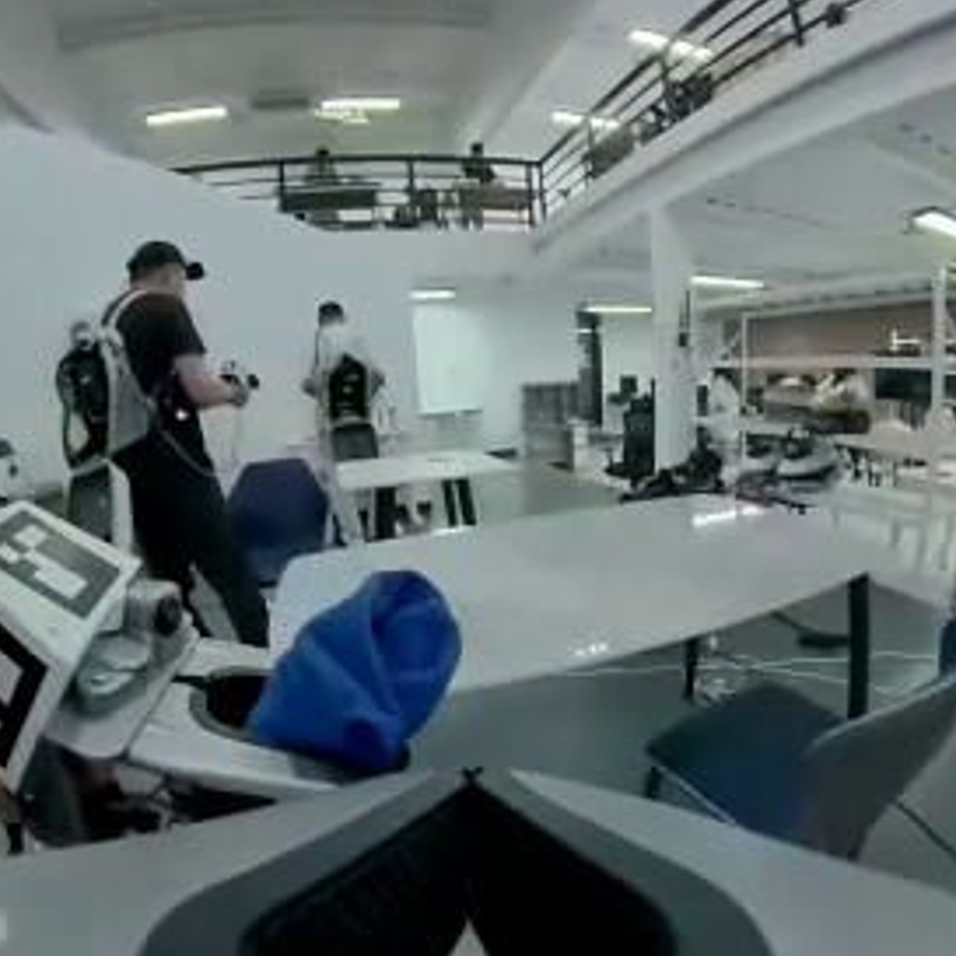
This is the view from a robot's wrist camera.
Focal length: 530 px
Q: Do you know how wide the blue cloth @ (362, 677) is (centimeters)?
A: 5.7 cm
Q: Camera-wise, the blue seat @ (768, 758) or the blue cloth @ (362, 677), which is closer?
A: the blue cloth
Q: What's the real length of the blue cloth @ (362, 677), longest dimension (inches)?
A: 3.2 in
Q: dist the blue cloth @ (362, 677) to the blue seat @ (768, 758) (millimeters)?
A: 880 mm
